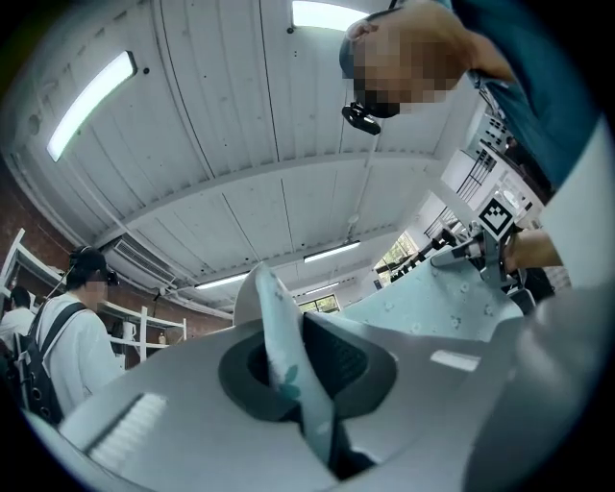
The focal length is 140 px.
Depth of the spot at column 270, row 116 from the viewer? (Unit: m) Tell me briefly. 1.08 metres from the camera.
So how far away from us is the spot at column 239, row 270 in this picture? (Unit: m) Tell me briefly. Roughly 2.92 metres from the viewpoint.
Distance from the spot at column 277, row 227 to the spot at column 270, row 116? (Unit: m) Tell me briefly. About 1.57 metres.
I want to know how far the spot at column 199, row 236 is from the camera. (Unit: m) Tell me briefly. Looks like 1.96 metres.
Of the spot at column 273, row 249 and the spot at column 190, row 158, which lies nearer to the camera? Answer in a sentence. The spot at column 190, row 158 is closest.
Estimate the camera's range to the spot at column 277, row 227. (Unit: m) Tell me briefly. 2.35 metres or so.
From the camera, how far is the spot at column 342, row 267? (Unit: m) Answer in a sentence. I'd estimate 4.93 metres.
